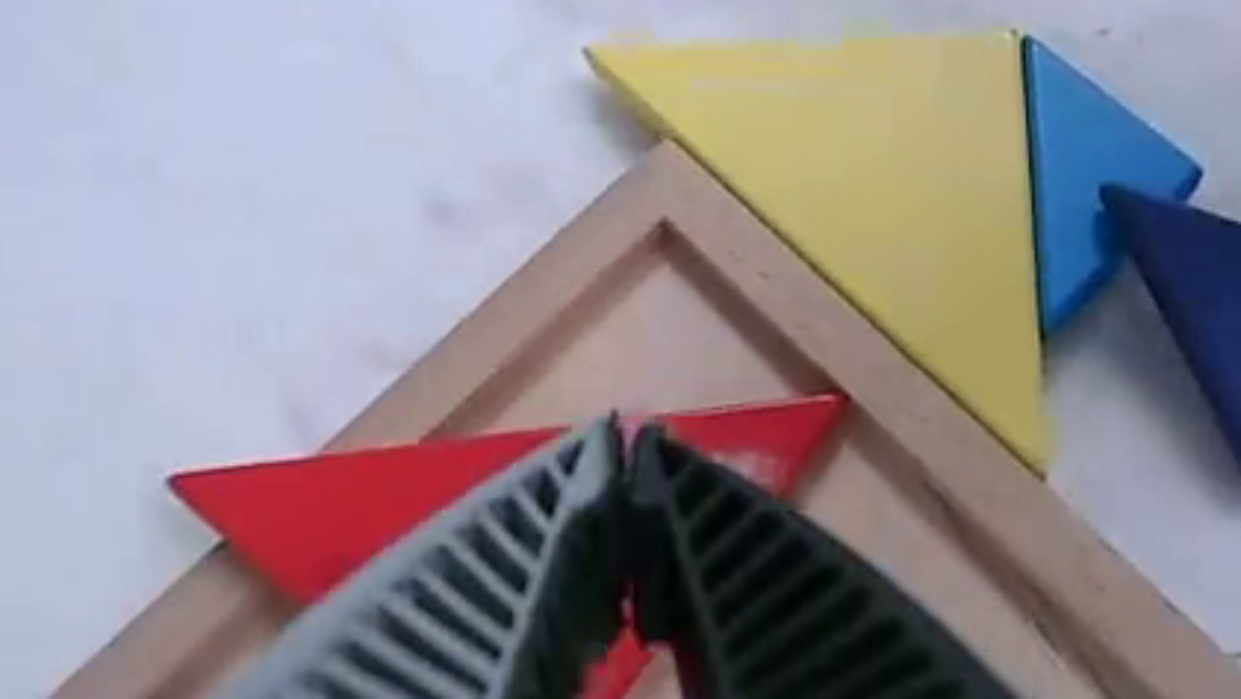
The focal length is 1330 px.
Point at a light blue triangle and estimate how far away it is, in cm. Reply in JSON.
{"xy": [1092, 154], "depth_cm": 18.6}
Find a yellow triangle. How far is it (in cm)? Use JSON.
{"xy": [894, 184], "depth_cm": 18.9}
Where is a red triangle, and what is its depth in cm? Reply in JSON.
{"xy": [334, 511], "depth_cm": 18.3}
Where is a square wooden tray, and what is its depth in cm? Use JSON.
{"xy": [1012, 567], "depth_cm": 17.6}
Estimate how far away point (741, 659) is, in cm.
9.7
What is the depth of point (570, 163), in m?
0.208
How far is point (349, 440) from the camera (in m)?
0.189
